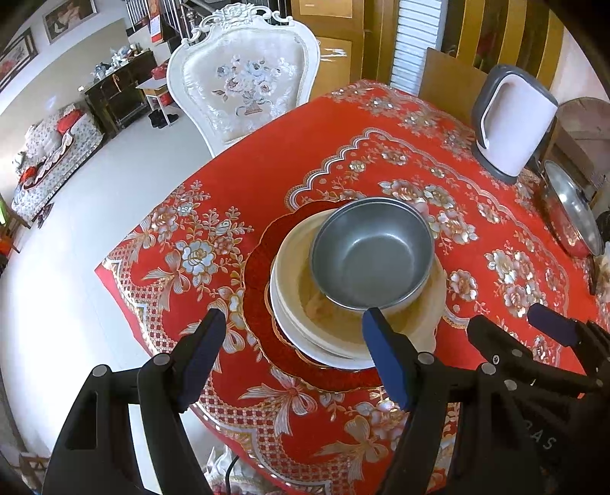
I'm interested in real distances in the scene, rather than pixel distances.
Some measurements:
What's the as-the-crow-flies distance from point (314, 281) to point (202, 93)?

The distance is about 0.717m.

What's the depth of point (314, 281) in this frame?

Maybe 0.186m.

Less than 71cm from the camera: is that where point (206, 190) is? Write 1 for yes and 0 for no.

1

